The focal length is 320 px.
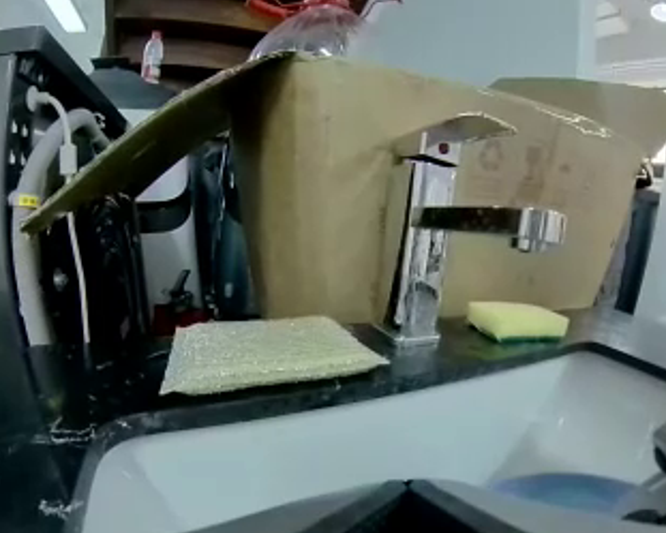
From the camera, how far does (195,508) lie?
0.511ft

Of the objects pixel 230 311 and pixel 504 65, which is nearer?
pixel 504 65

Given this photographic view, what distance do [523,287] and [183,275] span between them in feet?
2.516

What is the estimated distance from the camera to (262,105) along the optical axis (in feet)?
1.009

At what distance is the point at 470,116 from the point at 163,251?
3.489 feet

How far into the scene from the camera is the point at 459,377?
21.5cm

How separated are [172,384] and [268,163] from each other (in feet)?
0.738

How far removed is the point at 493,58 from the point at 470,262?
913mm

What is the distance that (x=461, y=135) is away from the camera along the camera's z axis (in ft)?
0.734

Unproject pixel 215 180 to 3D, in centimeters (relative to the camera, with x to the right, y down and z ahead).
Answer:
(-61.4, -44.8, 167.9)

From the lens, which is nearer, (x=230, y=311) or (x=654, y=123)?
(x=654, y=123)

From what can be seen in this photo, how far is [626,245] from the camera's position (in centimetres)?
105.8

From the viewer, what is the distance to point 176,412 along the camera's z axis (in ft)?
0.494

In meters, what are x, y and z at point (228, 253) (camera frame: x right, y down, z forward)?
(-0.420, -0.055, 1.304)

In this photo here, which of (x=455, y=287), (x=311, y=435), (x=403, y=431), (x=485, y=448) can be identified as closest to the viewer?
(x=311, y=435)

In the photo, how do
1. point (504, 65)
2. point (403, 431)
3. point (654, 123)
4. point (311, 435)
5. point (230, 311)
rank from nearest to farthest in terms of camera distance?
point (311, 435)
point (403, 431)
point (654, 123)
point (504, 65)
point (230, 311)

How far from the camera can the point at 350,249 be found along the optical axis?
29.3 cm

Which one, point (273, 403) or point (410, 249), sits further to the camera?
point (410, 249)

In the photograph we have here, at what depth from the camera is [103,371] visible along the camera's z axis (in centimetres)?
18.4

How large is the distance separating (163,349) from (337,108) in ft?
0.735

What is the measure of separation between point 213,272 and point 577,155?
1339 millimetres

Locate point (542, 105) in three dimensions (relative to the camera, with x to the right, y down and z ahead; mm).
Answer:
(217, -183, 291)

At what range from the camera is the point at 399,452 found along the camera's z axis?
20.6cm
